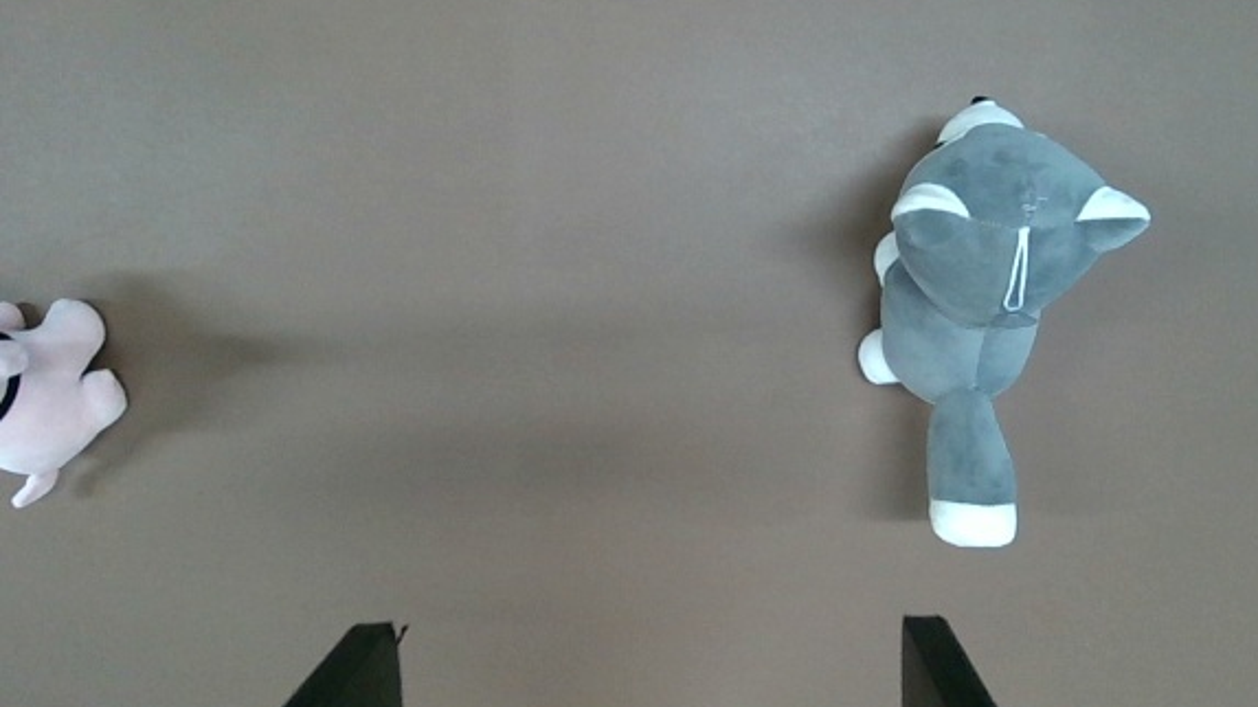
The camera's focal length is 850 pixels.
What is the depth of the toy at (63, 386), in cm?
59.4
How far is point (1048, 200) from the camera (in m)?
0.451
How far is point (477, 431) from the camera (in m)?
0.626
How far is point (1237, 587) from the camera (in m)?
0.640
